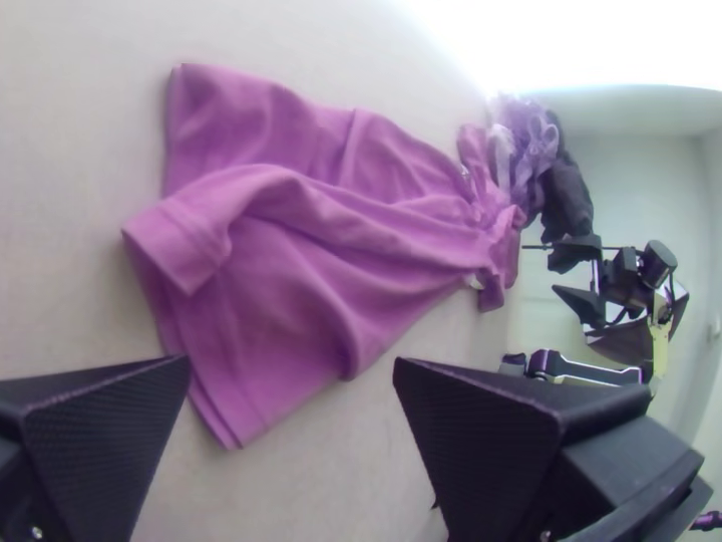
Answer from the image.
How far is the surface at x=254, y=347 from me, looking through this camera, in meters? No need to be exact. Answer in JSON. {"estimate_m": 0.15}
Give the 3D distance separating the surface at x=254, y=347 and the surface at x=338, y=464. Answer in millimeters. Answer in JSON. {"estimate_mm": 144}
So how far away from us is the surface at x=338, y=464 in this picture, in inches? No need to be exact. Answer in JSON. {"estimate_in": 9}
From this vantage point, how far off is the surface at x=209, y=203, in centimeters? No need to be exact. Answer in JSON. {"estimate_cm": 11}
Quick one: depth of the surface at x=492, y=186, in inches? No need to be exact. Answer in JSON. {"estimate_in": 21}
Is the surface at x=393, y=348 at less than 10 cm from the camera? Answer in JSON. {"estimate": false}
